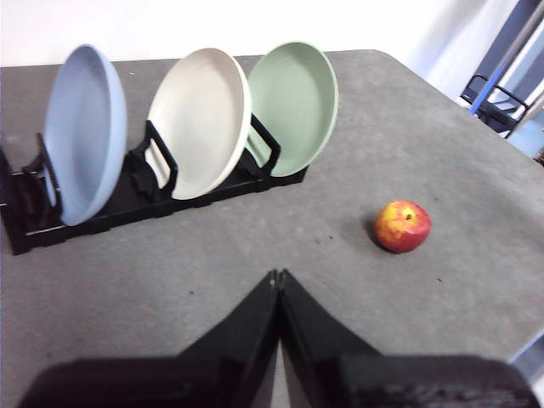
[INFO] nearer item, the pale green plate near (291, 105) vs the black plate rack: The black plate rack.
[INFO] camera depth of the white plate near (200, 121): 539 mm.
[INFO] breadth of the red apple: 71 mm.
